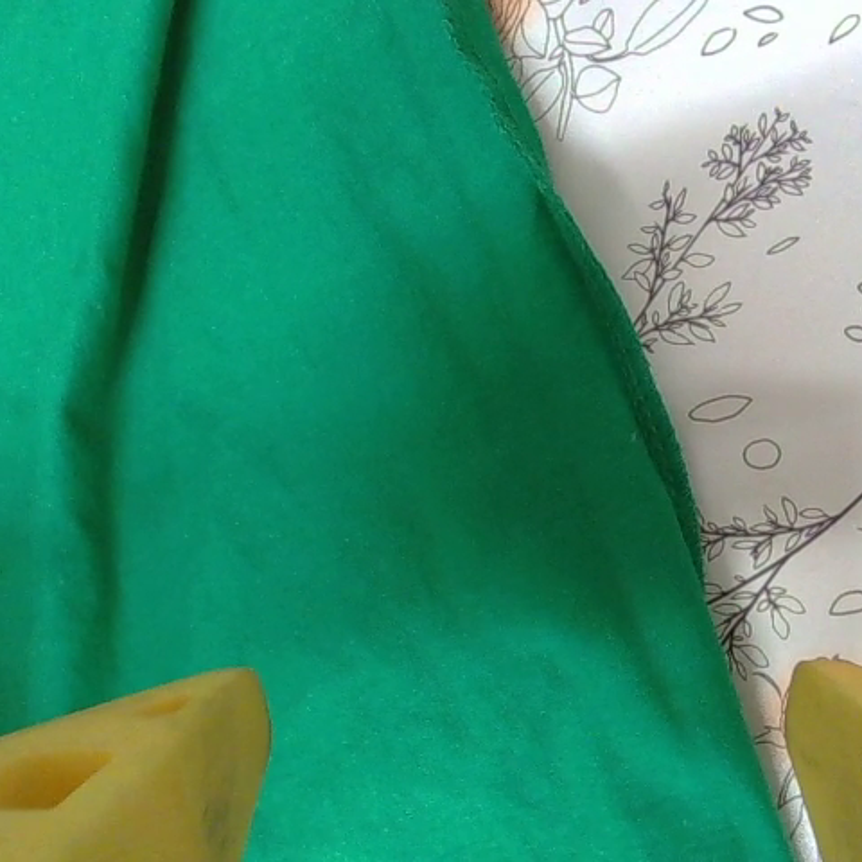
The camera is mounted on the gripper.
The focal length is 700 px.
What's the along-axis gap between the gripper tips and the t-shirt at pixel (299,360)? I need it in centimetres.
7.8
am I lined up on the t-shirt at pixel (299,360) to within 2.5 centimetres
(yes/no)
No
